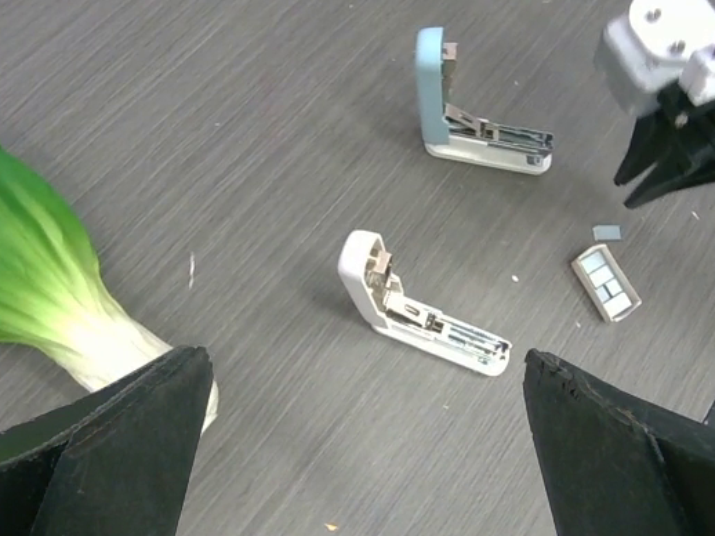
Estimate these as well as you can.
Between the point at <497, 350> and the point at <663, 517>, which is at greater depth?
The point at <497, 350> is deeper.

Between the point at <497, 350> and the point at <587, 410>, how far is it (centimetres)?
~28.4cm

Depth to the point at <326, 149>, please. [centimetres]
42.0cm, roughly.

Tell me the distance from the viewpoint to the point at <191, 256>. [centimetres]
About 38.2cm from the camera.

how far away is the point at <109, 525> from the camera in this shot
[centimetres]
The camera is 9.3cm from the point at <109, 525>.

need distance the point at <109, 525> to the point at <663, 517>
[centimetres]
9.0cm

What's the camera's distance to the point at <133, 527> (centimetres)?
The camera is 10.1cm from the point at <133, 527>.

